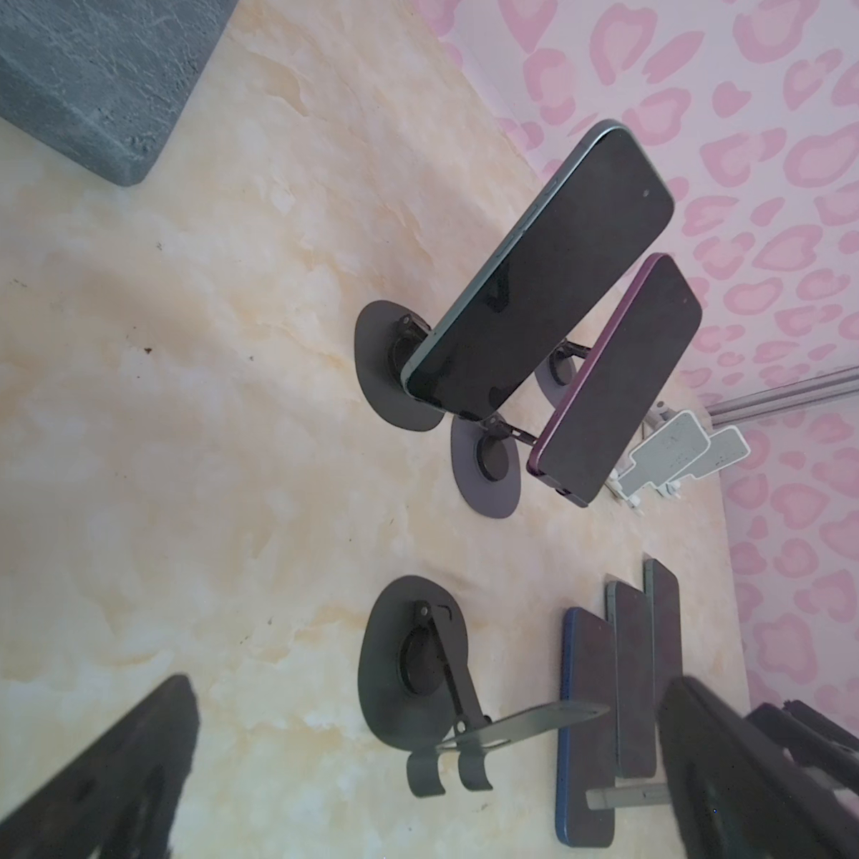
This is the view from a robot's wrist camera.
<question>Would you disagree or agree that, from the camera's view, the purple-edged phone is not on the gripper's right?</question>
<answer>disagree</answer>
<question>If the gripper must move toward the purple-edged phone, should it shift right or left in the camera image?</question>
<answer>right</answer>
